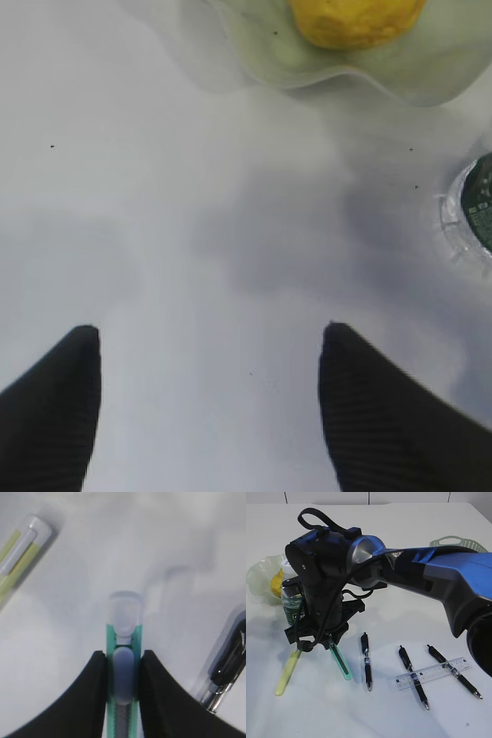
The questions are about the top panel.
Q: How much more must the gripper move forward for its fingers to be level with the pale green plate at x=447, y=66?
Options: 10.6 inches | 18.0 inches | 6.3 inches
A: 6.3 inches
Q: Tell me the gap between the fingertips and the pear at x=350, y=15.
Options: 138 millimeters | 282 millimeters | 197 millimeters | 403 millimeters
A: 197 millimeters
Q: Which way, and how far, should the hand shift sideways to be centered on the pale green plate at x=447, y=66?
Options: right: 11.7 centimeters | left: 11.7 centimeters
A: right: 11.7 centimeters
